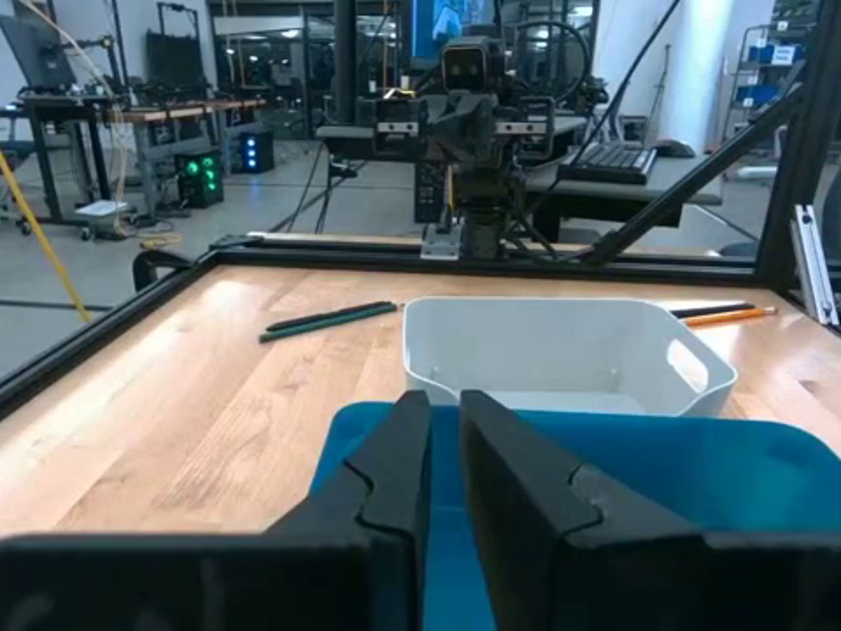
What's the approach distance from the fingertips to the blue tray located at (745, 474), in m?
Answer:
Approximately 0.171 metres
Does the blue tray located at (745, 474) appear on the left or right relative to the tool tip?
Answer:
Right
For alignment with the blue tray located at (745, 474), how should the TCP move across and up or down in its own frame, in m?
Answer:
Right: 0.185 metres, then down: 0.133 metres
